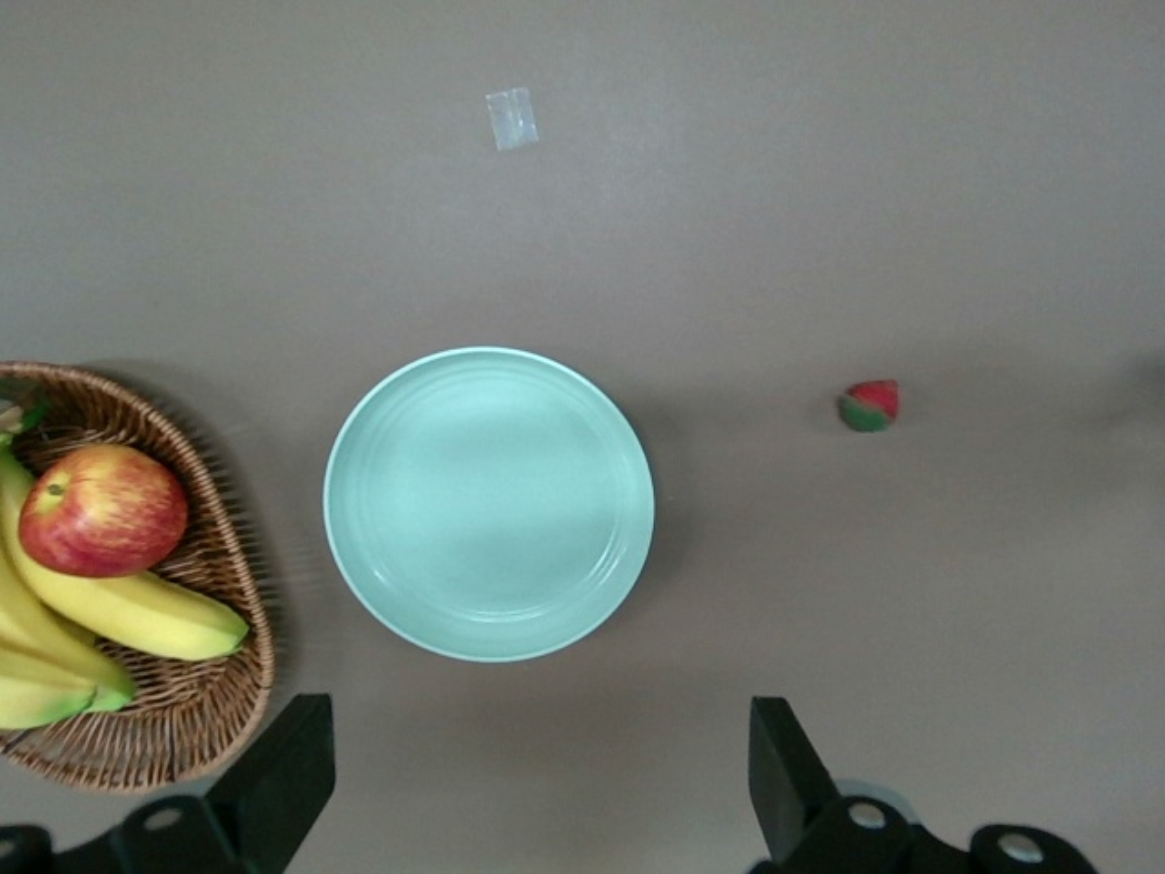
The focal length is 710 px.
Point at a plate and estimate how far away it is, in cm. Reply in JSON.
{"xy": [490, 507], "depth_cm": 44.4}
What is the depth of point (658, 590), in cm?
46.4
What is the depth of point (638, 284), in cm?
42.0
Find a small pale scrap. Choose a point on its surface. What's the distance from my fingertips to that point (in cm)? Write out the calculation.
Where the fingertips would meet: pixel (543, 711), depth ~ 16.4 cm
Small pale scrap: pixel (512, 119), depth ~ 39.7 cm
Forward = object depth - fingertip depth = 39.7 - 16.4 = 23.3 cm
Right of the fingertips ~ -3.3 cm
Down from the fingertips ~ -24.6 cm
Distance = sqrt(forward**2 + right**2 + down**2) = sqrt(23.3**2 + (-3.3)**2 + (-24.6)**2) = 34.0 cm
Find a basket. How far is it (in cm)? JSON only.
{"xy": [184, 731], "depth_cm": 46.3}
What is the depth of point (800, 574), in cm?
46.3
